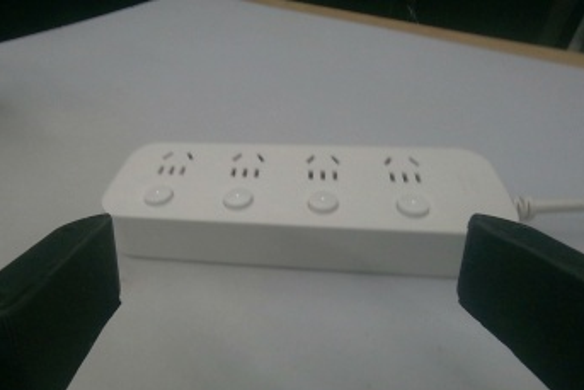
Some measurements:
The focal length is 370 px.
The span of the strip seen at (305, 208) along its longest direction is 20.0 centimeters.
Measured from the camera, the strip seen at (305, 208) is 18.0 centimeters away.
